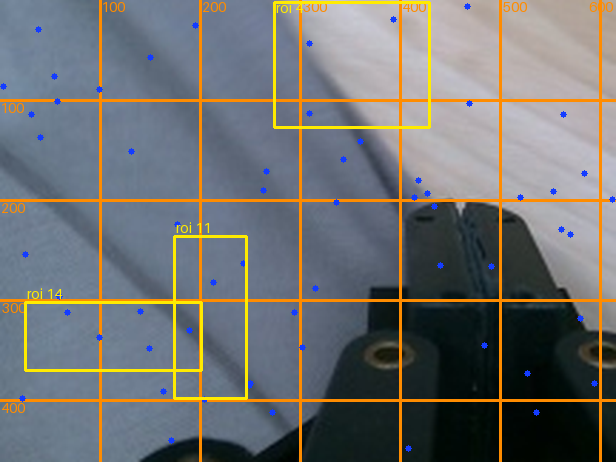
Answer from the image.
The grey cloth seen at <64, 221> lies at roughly 12.5 cm from the camera.
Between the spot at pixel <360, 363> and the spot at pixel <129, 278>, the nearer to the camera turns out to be the spot at pixel <360, 363>.
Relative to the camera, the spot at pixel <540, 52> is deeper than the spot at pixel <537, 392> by 5.4 cm.
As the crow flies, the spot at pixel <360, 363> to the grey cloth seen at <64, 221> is 7.7 cm.
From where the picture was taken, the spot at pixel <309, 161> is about 12.1 cm away.
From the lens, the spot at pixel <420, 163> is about 11.8 cm away.
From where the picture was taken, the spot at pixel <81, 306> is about 12.2 cm away.
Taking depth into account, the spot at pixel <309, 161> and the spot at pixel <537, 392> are 6.3 cm apart.
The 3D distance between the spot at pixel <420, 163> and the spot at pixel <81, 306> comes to 6.8 cm.
